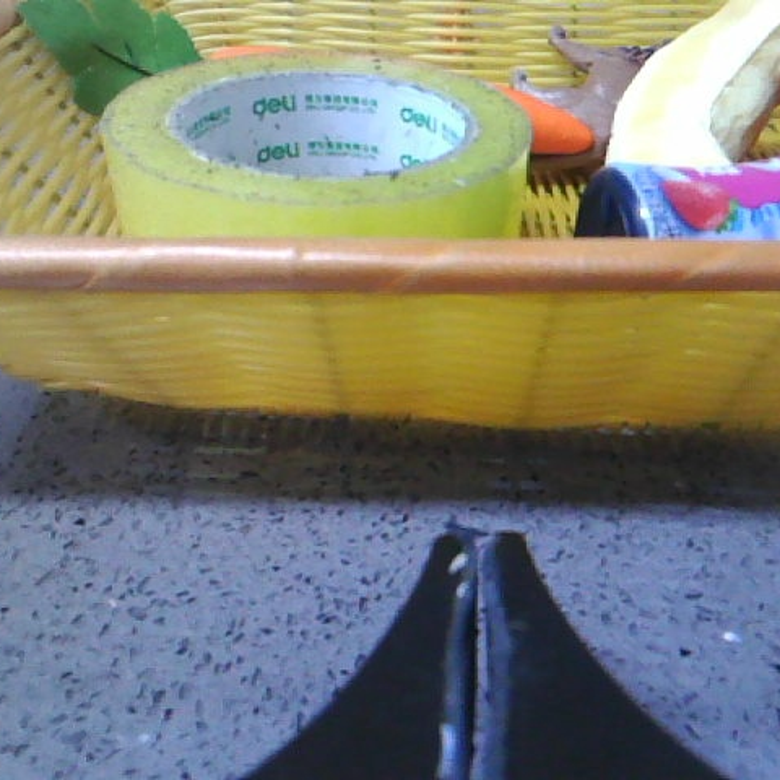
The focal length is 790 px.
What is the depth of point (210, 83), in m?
0.230
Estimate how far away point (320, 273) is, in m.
0.137
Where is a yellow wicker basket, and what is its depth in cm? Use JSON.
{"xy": [543, 329], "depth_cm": 15.4}
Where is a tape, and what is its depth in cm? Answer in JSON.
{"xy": [277, 145], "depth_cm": 25.2}
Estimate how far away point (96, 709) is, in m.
0.146
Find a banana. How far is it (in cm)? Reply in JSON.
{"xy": [694, 109], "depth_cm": 27.3}
